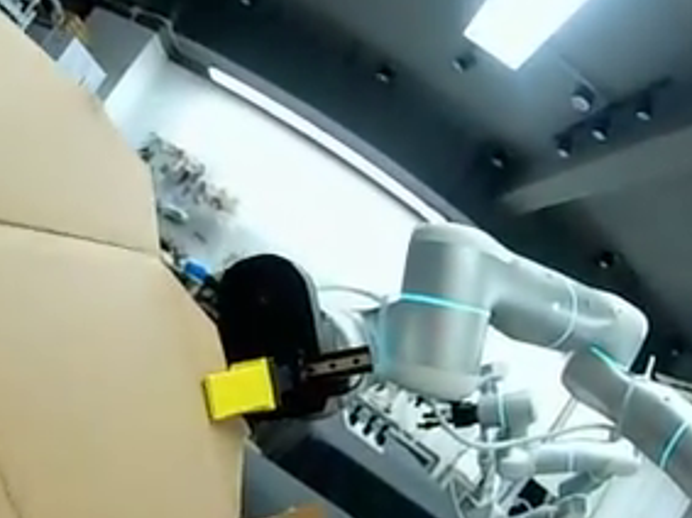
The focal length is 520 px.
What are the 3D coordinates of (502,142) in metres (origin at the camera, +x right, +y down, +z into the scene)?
(1.496, -1.111, 4.625)

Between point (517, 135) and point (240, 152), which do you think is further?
point (240, 152)

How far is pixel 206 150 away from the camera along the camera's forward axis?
16.658 ft

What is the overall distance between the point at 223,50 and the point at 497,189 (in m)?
2.889

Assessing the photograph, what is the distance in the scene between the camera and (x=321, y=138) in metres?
5.095

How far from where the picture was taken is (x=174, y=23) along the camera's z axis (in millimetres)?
4633

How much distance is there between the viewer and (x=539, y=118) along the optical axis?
3887 mm

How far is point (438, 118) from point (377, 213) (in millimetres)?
1181

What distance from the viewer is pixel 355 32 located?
14.425 ft

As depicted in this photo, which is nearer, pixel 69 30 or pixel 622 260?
pixel 69 30

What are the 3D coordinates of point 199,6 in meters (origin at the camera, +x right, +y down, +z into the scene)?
(-1.263, -2.641, 4.701)

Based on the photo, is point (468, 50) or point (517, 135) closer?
point (468, 50)

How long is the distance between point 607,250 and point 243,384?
5473 millimetres

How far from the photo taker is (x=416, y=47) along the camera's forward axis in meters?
4.087

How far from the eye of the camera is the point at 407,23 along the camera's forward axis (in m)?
3.825

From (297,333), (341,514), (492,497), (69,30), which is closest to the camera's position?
(297,333)

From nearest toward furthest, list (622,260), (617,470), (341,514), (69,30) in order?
(341,514)
(617,470)
(69,30)
(622,260)

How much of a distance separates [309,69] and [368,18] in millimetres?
946

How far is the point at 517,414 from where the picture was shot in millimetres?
1435

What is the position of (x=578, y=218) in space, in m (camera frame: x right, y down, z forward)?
(2.370, -0.506, 4.868)

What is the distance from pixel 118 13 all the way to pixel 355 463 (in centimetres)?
492.9

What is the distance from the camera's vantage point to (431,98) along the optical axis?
15.561 ft

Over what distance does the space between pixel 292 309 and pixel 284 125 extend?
16.907 feet
